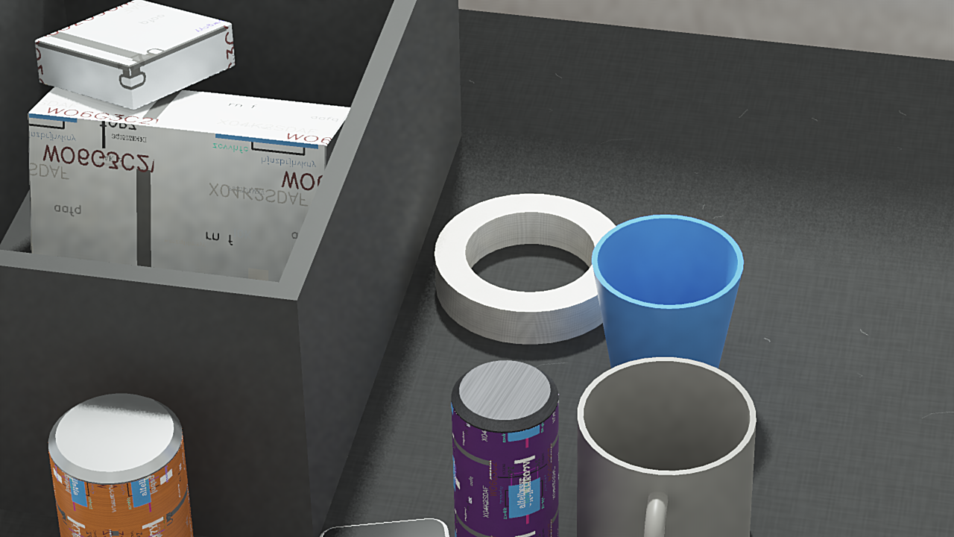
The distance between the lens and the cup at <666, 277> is 1.7 meters.
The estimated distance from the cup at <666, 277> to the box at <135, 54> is 0.3 meters.
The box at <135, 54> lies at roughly 1.7 meters from the camera.
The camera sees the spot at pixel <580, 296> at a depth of 1.7 meters.
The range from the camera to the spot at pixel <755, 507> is 1.6 meters.
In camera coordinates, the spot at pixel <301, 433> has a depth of 1.5 meters.
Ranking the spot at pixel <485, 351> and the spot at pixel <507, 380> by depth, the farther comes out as the spot at pixel <485, 351>.
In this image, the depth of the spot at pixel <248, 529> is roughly 1.6 meters.
